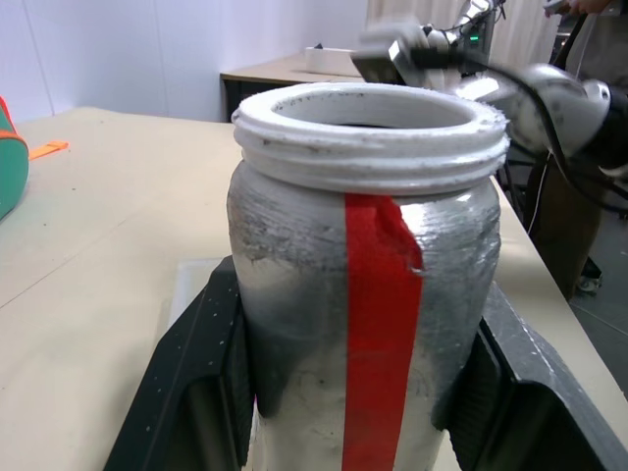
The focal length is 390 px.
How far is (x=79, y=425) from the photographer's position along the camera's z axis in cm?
19.2

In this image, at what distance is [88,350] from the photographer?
23.5 cm

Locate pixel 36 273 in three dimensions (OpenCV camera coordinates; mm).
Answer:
(-218, 29, 301)

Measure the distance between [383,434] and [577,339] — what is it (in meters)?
0.278

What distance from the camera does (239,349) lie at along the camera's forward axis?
0.065m

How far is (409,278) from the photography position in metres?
0.054

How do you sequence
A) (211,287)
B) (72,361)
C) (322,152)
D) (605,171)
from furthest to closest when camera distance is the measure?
(605,171) → (72,361) → (211,287) → (322,152)

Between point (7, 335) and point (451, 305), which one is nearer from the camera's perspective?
point (451, 305)

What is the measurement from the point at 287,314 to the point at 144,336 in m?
0.224

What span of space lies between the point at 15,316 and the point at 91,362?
0.079 meters

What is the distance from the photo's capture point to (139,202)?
0.417 m

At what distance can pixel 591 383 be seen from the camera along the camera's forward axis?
0.780 feet

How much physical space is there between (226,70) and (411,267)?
1236 mm

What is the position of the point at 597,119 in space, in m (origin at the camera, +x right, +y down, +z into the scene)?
(0.201, -0.084, 0.270)

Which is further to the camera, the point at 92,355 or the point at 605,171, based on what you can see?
the point at 605,171

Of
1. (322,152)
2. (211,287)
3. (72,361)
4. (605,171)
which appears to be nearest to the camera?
(322,152)

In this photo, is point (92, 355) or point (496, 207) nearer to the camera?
point (496, 207)

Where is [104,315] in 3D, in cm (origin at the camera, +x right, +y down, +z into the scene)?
(-14.4, 5.4, 26.4)

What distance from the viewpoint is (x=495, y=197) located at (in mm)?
61

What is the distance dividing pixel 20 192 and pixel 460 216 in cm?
44.5

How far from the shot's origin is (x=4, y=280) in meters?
0.291

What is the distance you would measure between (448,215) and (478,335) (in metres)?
0.023

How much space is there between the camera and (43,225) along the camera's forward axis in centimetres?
36.5
